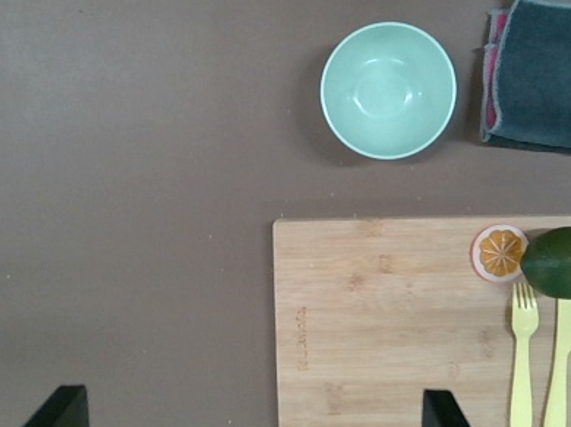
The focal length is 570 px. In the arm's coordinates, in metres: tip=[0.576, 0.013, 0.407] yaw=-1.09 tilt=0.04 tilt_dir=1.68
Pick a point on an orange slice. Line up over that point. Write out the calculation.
Orange slice: pixel (497, 249)
Spot straight below the gripper: (297, 214)
Gap right in the image ≈ 0.195 m
Gap up in the image ≈ -0.034 m
Image right, in the arm's axes = (cos(yaw), sin(yaw)) = (cos(-1.09), sin(-1.09)) = (0.462, -0.887)
Image up, in the arm's axes = (-sin(yaw), cos(yaw)) = (0.887, 0.462)
Move = gap right × image right + gap up × image up = 0.195 × (0.462, -0.887) + (-0.034) × (0.887, 0.462) = (0.060, -0.189) m
New position = tip + move = (0.576, 0.013) + (0.060, -0.189) = (0.636, -0.176) m
Distance to move = √(0.060² + (-0.189)²) = 0.198 m
Lined up already (within 0.02 m)? 0.198 ≥ 0.02, so no
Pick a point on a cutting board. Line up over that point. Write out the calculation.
Cutting board: pixel (387, 315)
Spot straight below the gripper: (297, 214)
Gap right in the image ≈ 0.089 m
Gap up in the image ≈ -0.102 m
Image right, in the arm's axes = (cos(yaw), sin(yaw)) = (cos(-1.09), sin(-1.09)) = (0.462, -0.887)
Image up, in the arm's axes = (-sin(yaw), cos(yaw)) = (0.887, 0.462)
Move = gap right × image right + gap up × image up = 0.089 × (0.462, -0.887) + (-0.102) × (0.887, 0.462) = (-0.049, -0.126) m
New position = tip + move = (0.576, 0.013) + (-0.049, -0.126) = (0.527, -0.113) m
Distance to move = √((-0.049)² + (-0.126)²) = 0.135 m
Lined up already (within 0.02 m)? 0.135 ≥ 0.02, so no
